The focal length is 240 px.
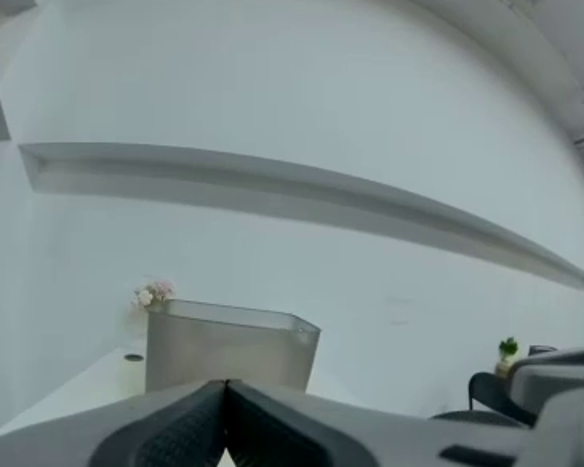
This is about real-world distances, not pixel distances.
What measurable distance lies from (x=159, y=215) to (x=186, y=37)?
75.1 cm

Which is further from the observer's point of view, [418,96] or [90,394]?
[418,96]

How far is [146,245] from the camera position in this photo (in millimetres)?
756

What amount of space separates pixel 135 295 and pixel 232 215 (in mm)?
470

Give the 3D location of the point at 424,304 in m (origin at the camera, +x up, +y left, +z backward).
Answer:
(-0.312, -0.627, -1.090)

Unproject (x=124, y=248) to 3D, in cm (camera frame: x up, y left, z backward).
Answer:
(-4.7, 59.9, -72.7)

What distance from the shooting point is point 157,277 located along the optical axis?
752 mm

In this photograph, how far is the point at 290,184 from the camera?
0.962 m

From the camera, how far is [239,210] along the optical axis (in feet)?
2.898

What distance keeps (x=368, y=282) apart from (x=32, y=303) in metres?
1.383

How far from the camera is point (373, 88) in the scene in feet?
3.286

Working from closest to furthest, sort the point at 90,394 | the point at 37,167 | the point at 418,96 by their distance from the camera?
the point at 90,394 → the point at 37,167 → the point at 418,96

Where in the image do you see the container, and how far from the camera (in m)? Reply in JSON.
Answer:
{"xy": [231, 347], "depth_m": 0.400}

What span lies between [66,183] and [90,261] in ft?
1.163

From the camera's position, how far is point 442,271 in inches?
45.25

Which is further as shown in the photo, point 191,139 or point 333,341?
point 333,341

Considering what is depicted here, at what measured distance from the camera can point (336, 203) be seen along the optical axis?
1011 millimetres

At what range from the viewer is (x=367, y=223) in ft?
3.421
